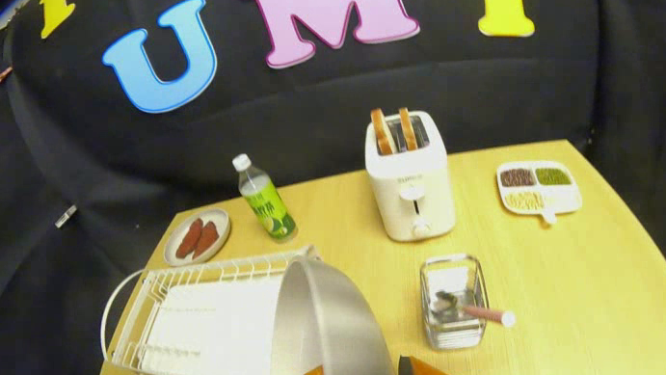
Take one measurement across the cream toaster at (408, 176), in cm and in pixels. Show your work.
Actual size ≈ 11.5 cm
Opposite edges: (372, 188), (447, 164)
Apparent size = √((447 - 372)² + (188 - 164)²) = 79 px
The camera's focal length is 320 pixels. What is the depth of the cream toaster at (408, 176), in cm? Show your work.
Depth = focal length × actual size / apparent size = 320 × 11.5 / 79 = 46.6 cm
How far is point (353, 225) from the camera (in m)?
0.589
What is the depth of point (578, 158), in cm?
57.1
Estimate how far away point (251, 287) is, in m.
0.507
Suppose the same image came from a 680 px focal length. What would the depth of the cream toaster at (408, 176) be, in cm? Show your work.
Depth = focal length × actual size / apparent size = 680 × 11.5 / 79 = 99.0 cm
